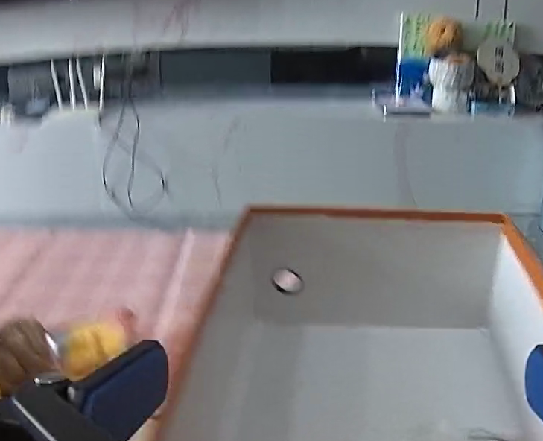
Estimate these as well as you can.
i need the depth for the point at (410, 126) 152.7 centimetres.
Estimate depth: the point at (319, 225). 43.1 centimetres.
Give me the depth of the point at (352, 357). 43.9 centimetres.
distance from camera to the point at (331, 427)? 37.1 centimetres.
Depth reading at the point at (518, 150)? 153.1 centimetres.
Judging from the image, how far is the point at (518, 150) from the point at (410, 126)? 34.3 centimetres.
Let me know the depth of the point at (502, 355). 40.2 centimetres.
